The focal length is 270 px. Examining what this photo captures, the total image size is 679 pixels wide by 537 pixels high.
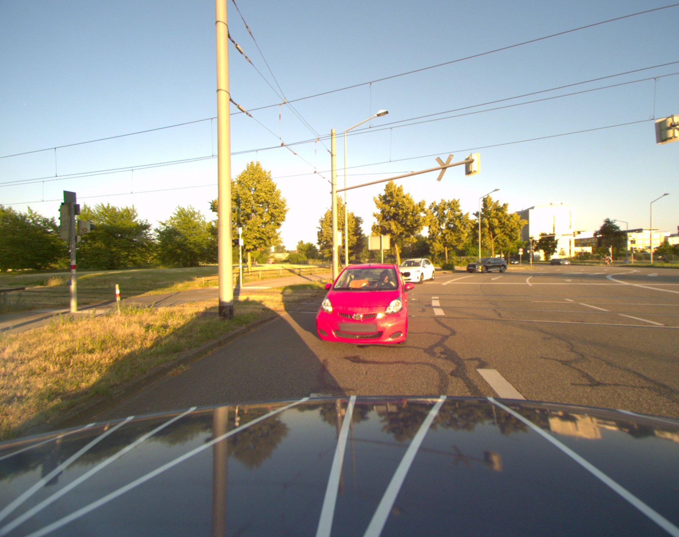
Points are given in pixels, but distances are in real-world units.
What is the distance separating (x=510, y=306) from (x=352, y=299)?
252 inches

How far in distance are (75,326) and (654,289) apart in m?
20.5

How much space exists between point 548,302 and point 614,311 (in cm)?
186

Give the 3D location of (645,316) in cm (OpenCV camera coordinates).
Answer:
(783, 123, 641)

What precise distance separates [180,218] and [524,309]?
1954 inches

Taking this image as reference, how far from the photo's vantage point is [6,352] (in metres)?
5.23

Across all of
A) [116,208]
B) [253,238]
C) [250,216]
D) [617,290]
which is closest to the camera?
[617,290]

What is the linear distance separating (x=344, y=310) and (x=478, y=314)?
5056 millimetres

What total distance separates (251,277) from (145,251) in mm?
30022

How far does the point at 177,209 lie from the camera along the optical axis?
43575 mm

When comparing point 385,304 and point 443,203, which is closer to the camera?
point 385,304

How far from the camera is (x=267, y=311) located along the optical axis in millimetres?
9197

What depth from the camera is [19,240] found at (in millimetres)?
33682

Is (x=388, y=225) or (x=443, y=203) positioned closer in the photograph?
(x=388, y=225)

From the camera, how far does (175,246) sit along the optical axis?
4060 centimetres

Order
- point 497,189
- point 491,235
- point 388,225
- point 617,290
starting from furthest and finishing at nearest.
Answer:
point 491,235 → point 497,189 → point 388,225 → point 617,290

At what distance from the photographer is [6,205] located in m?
35.0

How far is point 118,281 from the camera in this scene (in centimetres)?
2195

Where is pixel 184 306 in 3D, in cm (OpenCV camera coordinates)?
(-596, 145, 1070)

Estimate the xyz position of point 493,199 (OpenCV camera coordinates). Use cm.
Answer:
(2215, -983, 3683)

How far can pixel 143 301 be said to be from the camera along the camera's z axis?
12465mm

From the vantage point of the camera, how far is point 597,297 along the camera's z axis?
949cm

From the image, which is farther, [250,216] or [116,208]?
[116,208]
